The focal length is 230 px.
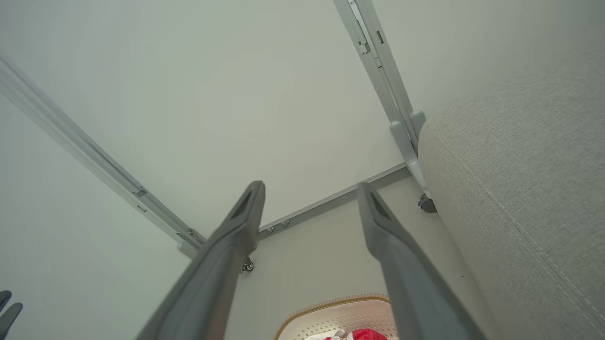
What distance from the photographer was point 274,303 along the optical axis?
2.491 feet

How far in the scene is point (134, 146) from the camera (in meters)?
0.850

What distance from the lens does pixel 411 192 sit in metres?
0.789

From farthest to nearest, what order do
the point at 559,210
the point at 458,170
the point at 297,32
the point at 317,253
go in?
the point at 317,253, the point at 297,32, the point at 458,170, the point at 559,210

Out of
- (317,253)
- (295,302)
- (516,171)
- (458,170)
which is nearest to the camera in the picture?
(516,171)

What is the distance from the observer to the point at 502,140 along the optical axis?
0.986 ft

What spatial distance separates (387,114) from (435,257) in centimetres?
43.1

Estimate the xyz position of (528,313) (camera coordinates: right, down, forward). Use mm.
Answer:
(220, 141, 213)

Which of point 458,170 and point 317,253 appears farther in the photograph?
point 317,253

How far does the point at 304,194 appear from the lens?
3.003ft

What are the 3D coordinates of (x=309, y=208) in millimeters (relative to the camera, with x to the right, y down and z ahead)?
(32, 160, 948)

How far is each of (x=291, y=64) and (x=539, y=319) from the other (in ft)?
2.305

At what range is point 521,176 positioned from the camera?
0.253 meters

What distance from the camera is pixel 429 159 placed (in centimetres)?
43.9

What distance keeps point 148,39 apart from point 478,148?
85.3 centimetres

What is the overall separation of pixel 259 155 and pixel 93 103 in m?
0.592

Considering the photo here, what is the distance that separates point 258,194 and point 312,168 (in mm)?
756

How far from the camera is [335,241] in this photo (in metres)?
0.818

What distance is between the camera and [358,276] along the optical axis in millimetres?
663

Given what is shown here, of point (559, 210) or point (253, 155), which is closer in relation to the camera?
point (559, 210)

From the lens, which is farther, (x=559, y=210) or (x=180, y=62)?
(x=180, y=62)

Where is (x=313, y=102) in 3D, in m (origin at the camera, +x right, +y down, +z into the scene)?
(0.035, -0.210, 0.733)

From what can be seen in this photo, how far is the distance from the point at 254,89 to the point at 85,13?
20.70 inches
